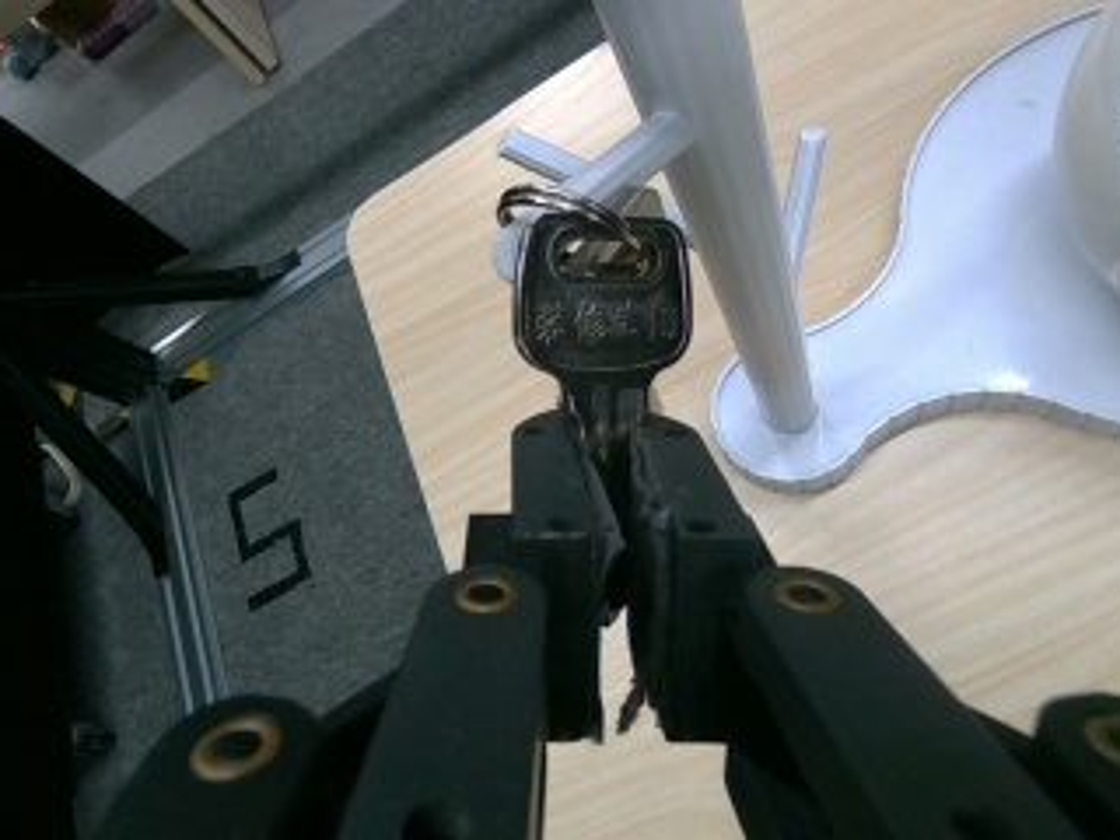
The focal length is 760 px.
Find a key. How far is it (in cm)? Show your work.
Location: (603, 309)
Opposite edges: (603, 232), (603, 456)
Span in the image = 456 - 232 = 224 px
Actual span ≈ 3.4 cm
Depth = focal length · actual span / span in the image = 760 · 3.4 / 224 = 11.5 cm
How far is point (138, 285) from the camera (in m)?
1.20
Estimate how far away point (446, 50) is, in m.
1.38
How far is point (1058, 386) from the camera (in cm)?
25.5
